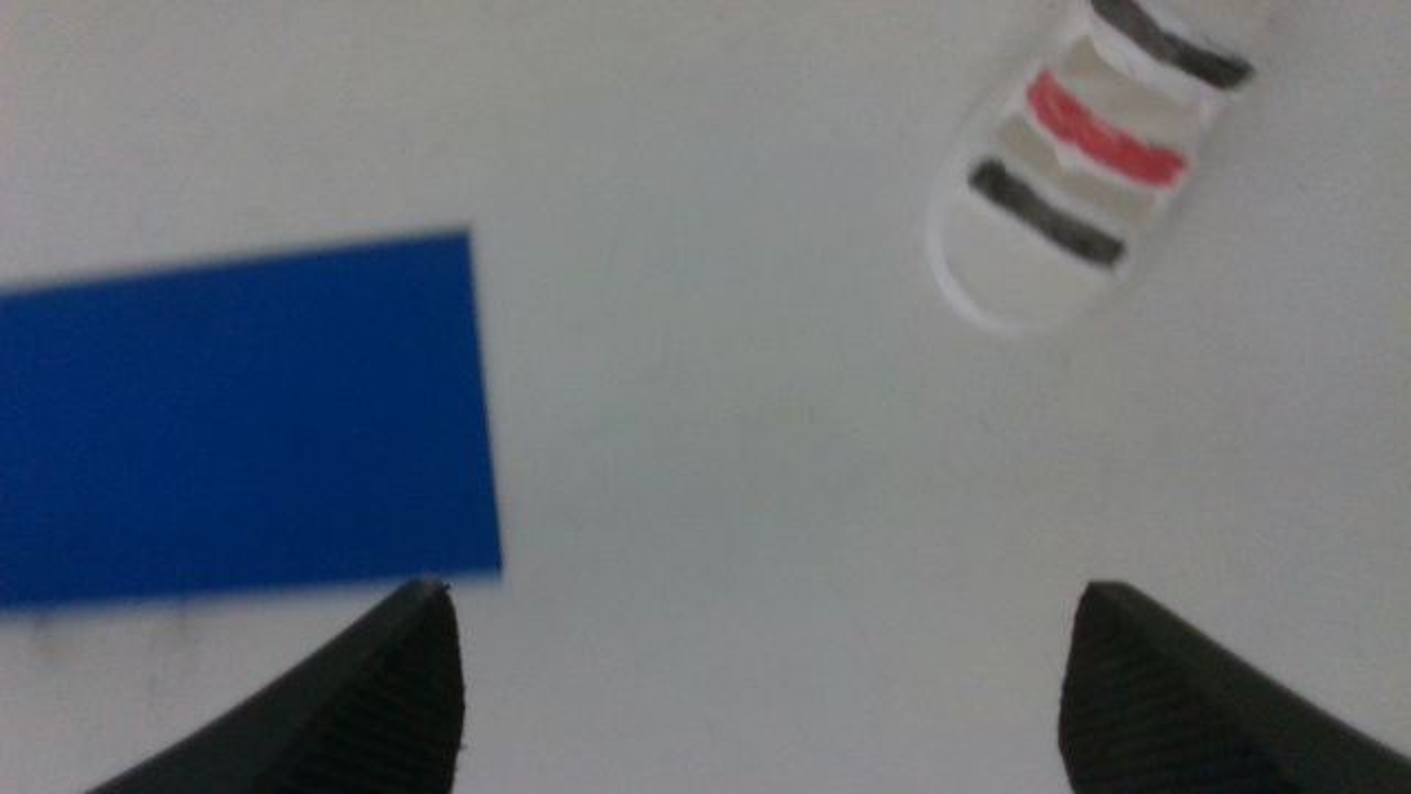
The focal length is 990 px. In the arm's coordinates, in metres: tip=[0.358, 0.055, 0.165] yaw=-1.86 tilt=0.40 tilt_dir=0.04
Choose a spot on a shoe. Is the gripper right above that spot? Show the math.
Shoe: at (1092, 142)
Going straight down, the gripper lands at: (806, 530)
Gap right in the image ≈ 0.066 m
Gap up in the image ≈ 0.093 m
Image right, in the arm's axes = (cos(yaw), sin(yaw)) = (cos(-1.86), sin(-1.86)) = (-0.285, -0.958)
Image up, in the arm's axes = (-sin(yaw), cos(yaw)) = (0.958, -0.285)
Move = gap right × image right + gap up × image up = 0.066 × (-0.285, -0.958) + 0.093 × (0.958, -0.285) = (0.070, -0.090) m
New position = tip + move = (0.358, 0.055) + (0.070, -0.090) = (0.428, -0.035) m
Length of the move = √(0.070² + (-0.090)²) = 0.114 m
Lined up (within 0.02 m)? 0.114 ≥ 0.02, so no
